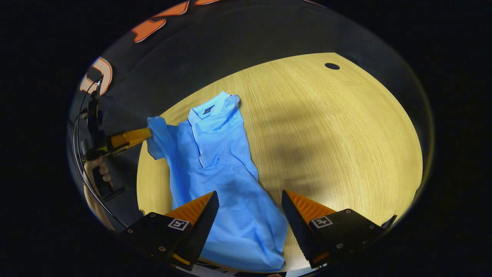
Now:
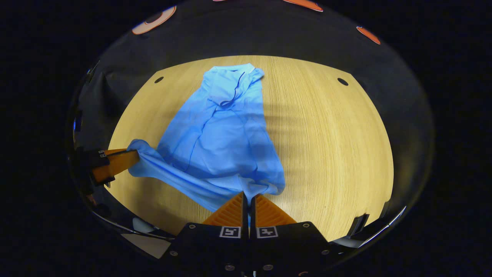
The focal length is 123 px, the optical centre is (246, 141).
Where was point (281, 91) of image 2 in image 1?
[265, 116]
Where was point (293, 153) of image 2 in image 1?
hidden
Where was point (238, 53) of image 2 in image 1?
[210, 81]
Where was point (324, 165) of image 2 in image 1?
[337, 199]
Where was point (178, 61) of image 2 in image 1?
[162, 109]
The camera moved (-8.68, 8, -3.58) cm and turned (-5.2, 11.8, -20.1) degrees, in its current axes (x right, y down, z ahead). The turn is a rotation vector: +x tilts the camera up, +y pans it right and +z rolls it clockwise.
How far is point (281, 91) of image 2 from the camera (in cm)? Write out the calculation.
Same point in image 1: (265, 116)
Lens distortion: too large to triangulate
Estimated depth: about 31.5 cm
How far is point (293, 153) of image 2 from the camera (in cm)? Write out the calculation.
Same point in image 1: hidden, so can't triangulate
Estimated depth: about 23.3 cm
